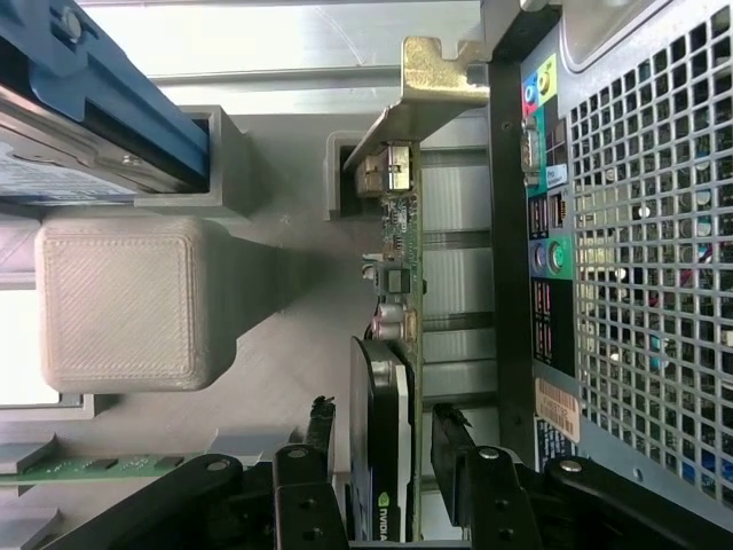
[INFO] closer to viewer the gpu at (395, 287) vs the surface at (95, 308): the surface at (95, 308)
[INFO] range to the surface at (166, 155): 13.7 cm
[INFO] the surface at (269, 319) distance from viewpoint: 21.0 cm
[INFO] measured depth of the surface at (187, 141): 15.0 cm
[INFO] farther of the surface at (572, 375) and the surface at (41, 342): the surface at (572, 375)
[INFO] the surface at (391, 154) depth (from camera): 13.1 cm
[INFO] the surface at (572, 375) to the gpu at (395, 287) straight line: 8.1 cm
